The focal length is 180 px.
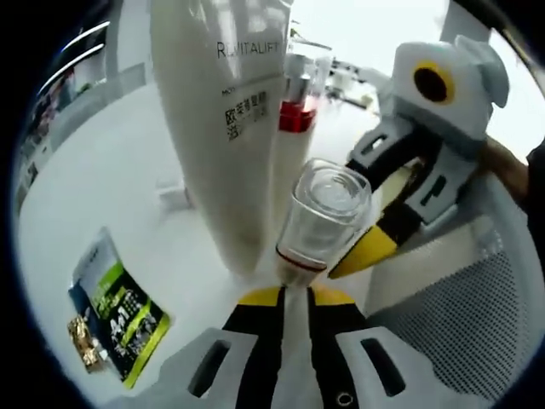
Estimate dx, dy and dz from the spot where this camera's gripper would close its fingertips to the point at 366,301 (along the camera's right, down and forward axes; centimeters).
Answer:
(7.9, 4.1, 2.9)

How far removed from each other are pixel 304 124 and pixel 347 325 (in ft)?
0.316

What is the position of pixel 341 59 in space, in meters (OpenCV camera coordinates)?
(0.406, -1.197, 1.026)

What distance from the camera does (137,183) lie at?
18.8 cm

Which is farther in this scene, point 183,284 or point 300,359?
point 183,284

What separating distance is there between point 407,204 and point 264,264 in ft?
0.422

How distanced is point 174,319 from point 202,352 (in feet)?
0.344

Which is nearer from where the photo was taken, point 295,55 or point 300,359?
point 295,55

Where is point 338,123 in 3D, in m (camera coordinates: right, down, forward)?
(0.116, -0.205, 0.388)

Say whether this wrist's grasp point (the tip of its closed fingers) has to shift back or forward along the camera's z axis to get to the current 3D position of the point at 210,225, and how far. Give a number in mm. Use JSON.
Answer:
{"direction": "back", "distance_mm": 54}

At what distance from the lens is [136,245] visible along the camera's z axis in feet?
0.460

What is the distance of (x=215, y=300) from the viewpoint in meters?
0.133

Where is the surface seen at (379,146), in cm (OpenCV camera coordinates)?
(6.5, -4.6, 11.5)

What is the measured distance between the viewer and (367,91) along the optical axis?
80.7 cm

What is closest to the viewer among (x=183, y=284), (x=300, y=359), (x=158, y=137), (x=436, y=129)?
(x=436, y=129)

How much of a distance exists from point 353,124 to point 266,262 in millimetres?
407

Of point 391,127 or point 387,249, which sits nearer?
point 387,249

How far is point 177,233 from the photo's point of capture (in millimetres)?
162

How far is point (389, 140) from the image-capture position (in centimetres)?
11.2

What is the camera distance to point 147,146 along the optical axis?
0.239m

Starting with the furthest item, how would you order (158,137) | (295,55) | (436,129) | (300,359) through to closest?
(158,137) > (300,359) > (436,129) > (295,55)

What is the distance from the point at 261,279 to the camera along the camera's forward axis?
15.3 cm

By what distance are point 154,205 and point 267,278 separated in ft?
0.524

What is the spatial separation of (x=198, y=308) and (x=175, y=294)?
26 millimetres

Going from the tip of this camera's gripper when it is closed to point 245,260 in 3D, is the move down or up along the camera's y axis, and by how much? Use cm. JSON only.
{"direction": "up", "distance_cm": 1.9}

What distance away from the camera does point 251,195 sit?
68 mm

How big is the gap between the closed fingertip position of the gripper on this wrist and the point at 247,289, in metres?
0.045
